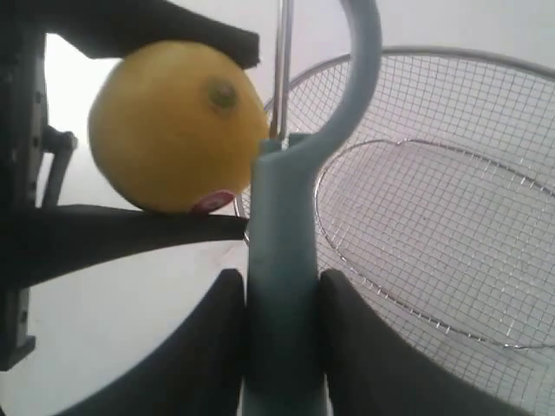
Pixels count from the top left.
Do you know how wide the lemon is? I need it in inches.
About 2.2 inches.
Of the lemon and the basket, which has the smaller depth?
The lemon.
